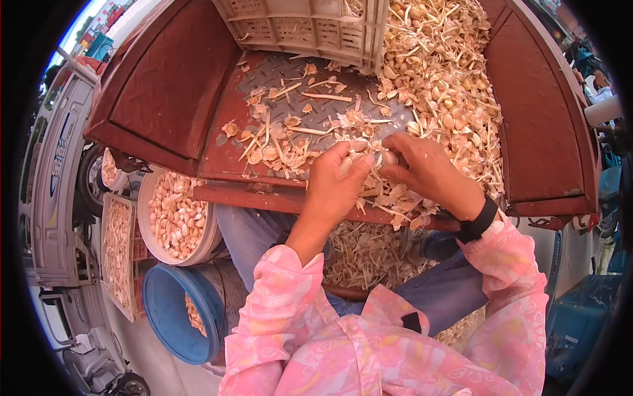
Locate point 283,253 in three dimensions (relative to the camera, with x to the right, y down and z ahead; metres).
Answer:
(-0.046, 0.054, 0.213)

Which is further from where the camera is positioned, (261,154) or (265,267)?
(261,154)

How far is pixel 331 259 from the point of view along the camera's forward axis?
65.1 cm

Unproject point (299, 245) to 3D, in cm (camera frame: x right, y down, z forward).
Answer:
(-2.8, 4.5, 21.2)

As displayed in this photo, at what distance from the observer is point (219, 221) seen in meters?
0.35

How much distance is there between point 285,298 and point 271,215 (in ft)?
0.67

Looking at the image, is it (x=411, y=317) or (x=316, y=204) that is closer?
(x=316, y=204)

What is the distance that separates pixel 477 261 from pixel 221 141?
470 mm

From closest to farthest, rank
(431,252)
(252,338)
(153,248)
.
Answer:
(252,338) → (153,248) → (431,252)

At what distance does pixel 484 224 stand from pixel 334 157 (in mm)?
207

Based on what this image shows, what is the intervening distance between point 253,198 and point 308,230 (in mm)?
147

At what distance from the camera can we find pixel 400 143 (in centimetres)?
23.2

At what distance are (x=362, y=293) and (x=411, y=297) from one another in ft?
0.50

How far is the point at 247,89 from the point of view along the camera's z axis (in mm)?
336

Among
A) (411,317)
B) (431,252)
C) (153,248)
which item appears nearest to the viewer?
(411,317)

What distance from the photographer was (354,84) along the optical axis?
1.102 ft

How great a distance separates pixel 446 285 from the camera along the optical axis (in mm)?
293

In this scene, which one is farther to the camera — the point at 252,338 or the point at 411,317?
the point at 411,317

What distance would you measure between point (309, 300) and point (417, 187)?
0.684 ft

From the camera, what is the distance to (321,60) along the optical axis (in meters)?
0.34

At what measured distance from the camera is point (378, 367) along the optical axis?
0.556 ft

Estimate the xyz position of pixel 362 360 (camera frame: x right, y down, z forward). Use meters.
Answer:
(0.043, 0.186, 0.185)

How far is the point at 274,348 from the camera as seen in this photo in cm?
19.9
